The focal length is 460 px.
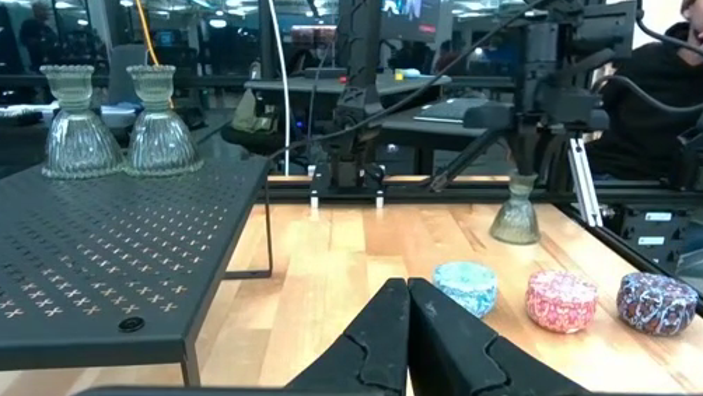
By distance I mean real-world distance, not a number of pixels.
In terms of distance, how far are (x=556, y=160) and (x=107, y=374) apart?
26.98 inches

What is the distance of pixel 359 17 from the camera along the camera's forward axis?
0.674m

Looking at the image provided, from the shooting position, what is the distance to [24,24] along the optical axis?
3.191 m

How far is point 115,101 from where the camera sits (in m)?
2.493

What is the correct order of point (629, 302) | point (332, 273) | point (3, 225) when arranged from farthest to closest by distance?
point (332, 273)
point (629, 302)
point (3, 225)

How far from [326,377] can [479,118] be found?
22.12 inches

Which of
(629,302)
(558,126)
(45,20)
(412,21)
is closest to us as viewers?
(629,302)

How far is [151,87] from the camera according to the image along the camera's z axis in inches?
15.93

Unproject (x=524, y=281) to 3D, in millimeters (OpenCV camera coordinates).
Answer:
(197, 96, 507)

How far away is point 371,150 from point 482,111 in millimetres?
219

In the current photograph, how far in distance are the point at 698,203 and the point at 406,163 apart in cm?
61.1

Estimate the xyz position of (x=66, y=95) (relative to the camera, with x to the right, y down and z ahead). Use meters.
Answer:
(-0.249, -0.089, 0.403)

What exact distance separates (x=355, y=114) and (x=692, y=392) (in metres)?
0.532

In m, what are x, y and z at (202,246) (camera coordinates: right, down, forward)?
(-0.086, 0.028, 0.261)

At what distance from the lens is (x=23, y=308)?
0.644 ft

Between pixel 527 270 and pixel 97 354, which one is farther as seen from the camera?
pixel 527 270

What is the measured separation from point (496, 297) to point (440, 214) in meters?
0.258

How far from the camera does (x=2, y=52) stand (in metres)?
3.163

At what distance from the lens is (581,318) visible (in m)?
0.400

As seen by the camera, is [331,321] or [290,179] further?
[290,179]

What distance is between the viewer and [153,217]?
30.9 centimetres

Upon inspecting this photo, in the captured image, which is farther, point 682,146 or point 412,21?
point 412,21

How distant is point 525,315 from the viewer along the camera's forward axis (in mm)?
439
